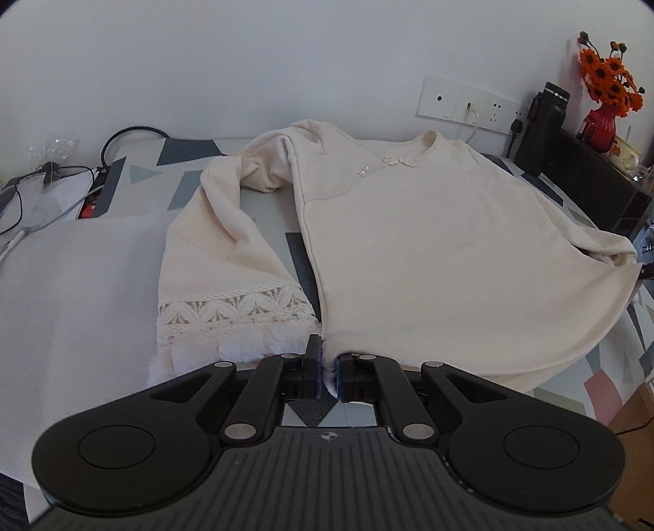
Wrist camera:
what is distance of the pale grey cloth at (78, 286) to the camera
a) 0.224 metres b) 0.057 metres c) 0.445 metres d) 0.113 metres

a) 0.224 metres

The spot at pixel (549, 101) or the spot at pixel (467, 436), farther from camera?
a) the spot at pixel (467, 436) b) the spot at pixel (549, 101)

b) the spot at pixel (549, 101)

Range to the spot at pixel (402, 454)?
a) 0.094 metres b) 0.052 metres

b) 0.052 metres

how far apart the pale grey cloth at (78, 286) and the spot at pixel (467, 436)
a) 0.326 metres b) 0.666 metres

a) 0.326 metres

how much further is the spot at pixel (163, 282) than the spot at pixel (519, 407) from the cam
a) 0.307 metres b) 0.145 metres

b) 0.145 metres

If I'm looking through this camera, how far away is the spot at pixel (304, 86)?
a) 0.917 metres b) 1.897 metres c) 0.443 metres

c) 0.443 metres

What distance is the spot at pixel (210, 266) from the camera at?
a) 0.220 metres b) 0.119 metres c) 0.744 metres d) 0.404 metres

a) 0.220 metres

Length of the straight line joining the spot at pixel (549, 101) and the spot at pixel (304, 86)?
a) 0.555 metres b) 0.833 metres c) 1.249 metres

a) 0.555 metres

